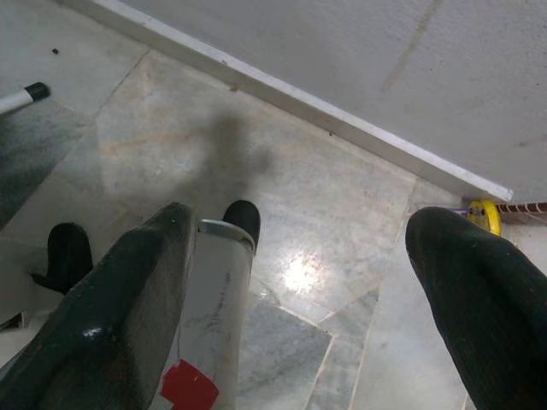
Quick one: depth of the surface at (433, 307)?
0.088 metres
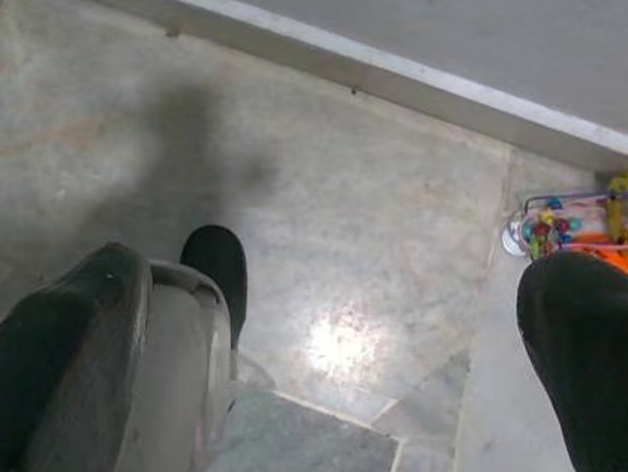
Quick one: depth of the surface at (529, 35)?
0.439 metres
